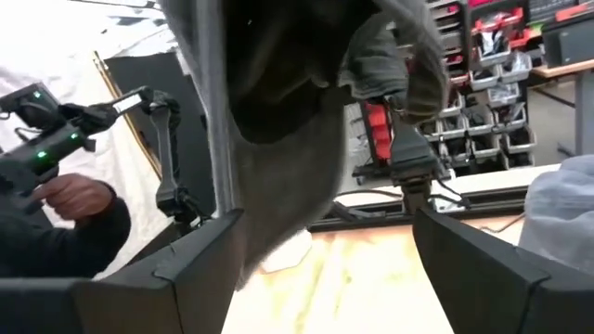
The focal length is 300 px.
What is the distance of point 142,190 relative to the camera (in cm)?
252.8

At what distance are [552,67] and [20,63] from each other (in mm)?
3268

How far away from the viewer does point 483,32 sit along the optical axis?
194.4 cm

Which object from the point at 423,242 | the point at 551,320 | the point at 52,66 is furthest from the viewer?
the point at 52,66

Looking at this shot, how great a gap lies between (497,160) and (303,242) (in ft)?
6.555

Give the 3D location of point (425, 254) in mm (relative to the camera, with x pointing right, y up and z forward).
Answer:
(41, -27, 96)

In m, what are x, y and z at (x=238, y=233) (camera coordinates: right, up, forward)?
(-0.019, -0.020, 0.096)

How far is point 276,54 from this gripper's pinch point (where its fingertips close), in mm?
79

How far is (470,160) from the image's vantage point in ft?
7.282

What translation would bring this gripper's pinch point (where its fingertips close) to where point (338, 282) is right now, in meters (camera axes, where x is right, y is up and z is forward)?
(0.061, -0.181, 0.423)

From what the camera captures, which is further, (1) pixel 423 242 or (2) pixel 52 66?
(2) pixel 52 66

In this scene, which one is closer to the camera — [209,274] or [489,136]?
[209,274]

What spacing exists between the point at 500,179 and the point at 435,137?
70.10 inches

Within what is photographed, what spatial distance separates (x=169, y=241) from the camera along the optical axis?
272.1 cm

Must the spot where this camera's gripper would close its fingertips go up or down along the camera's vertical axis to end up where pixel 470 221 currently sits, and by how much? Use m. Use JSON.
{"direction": "down", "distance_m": 0.081}

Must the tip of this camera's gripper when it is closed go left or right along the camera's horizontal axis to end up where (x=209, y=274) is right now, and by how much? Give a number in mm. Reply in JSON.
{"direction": "left", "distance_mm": 33}

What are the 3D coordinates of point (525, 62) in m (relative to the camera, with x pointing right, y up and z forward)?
(1.485, 0.699, 1.941)

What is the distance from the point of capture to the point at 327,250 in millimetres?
635

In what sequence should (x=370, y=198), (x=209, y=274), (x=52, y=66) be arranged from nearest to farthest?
(x=209, y=274)
(x=370, y=198)
(x=52, y=66)

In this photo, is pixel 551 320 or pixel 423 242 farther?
pixel 423 242

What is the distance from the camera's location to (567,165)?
0.400m

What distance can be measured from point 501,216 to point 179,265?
643mm

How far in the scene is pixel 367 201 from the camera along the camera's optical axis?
756 millimetres

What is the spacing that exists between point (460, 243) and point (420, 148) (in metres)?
0.521

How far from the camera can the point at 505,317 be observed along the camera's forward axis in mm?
64

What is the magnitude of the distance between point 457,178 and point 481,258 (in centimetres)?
74.4

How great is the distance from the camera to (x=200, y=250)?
7.2 centimetres
